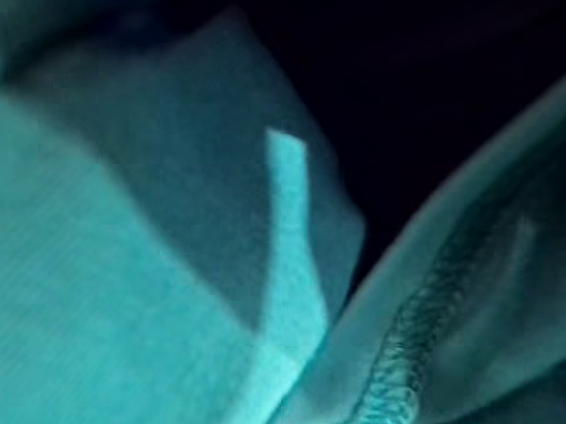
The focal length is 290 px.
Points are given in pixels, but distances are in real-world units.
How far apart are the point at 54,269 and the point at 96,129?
3.1 centimetres

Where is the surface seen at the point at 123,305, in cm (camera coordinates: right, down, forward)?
(-3.4, 2.0, 6.1)

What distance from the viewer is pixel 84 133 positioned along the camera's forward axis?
0.063 meters

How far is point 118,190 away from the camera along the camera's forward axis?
0.063 m

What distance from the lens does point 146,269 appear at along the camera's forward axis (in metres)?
0.063

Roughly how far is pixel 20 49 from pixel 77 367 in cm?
6.3

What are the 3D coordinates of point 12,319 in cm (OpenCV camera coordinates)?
(-5.3, 2.1, 5.7)

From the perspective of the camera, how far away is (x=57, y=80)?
2.39 inches

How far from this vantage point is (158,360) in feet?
0.196

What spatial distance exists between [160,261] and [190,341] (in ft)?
0.062

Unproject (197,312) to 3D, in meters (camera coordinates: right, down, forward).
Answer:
(-0.019, 0.023, 0.064)

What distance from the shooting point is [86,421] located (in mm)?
57

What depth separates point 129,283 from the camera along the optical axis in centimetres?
6.2

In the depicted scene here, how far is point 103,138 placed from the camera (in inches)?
2.52

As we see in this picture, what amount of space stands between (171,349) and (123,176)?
3.9 cm

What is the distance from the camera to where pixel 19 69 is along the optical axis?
0.187 ft

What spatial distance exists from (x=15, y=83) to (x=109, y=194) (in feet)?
0.088

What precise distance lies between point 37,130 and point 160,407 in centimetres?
6.2
